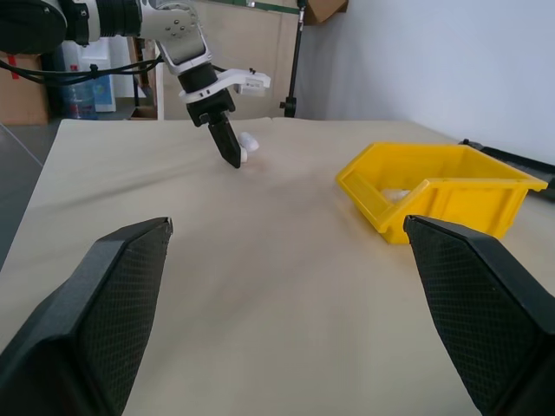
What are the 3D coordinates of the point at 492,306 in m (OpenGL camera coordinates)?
(0.041, -0.019, -0.065)

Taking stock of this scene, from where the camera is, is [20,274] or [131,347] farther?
[20,274]

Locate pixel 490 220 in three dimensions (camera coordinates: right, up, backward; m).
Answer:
(0.239, -0.014, -0.379)

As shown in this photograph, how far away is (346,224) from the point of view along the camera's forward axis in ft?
1.308

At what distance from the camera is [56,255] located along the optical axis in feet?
0.992

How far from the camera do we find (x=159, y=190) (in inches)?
16.99

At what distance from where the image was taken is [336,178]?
45.2cm

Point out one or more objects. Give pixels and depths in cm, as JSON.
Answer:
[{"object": "bin", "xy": [434, 186], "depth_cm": 32.8}]

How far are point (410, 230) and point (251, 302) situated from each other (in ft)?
0.638

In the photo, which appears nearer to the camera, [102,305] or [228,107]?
[102,305]

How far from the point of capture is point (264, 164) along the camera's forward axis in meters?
0.538

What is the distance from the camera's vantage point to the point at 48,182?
41.8 centimetres

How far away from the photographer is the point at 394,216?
0.345 metres

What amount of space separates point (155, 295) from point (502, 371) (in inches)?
3.02

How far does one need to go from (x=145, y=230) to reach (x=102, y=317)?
1.06 inches

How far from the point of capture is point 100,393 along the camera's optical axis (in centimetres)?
6.1

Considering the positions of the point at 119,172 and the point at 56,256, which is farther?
the point at 119,172
